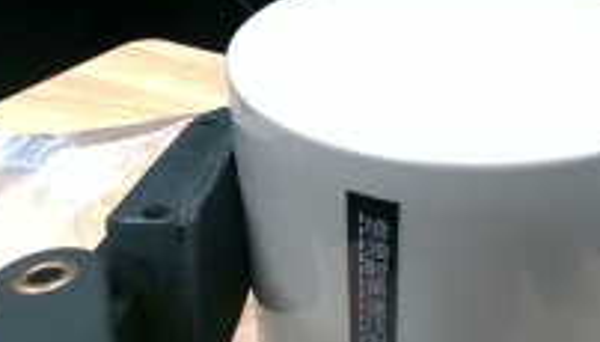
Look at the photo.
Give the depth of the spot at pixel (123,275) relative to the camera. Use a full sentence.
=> The spot at pixel (123,275) appears at a camera distance of 7 cm.
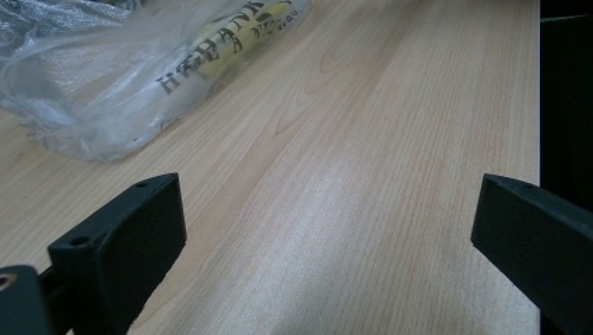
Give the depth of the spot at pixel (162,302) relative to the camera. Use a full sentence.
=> The spot at pixel (162,302) appears at a camera distance of 13 cm.
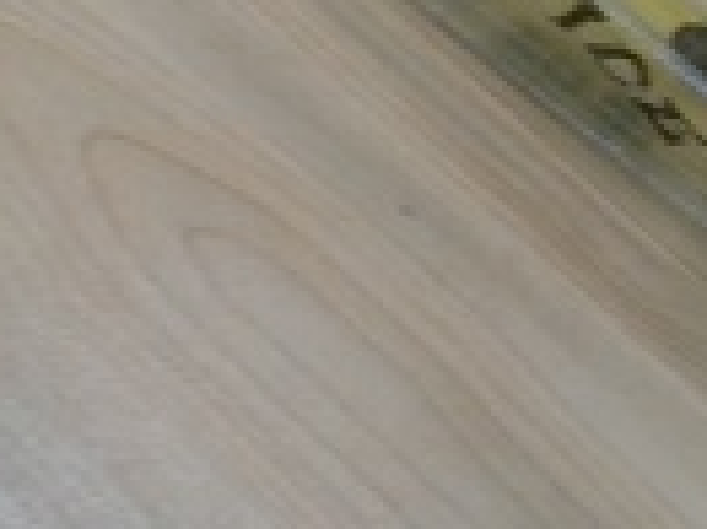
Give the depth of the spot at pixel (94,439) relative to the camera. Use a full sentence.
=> The spot at pixel (94,439) appears at a camera distance of 13 cm.
